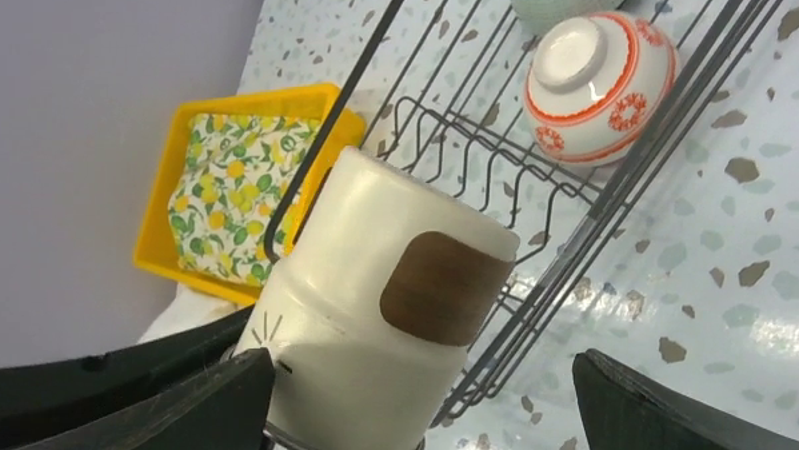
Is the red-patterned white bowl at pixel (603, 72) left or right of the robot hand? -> right
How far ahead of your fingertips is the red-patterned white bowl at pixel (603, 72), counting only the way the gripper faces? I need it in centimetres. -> approx. 24.5 cm
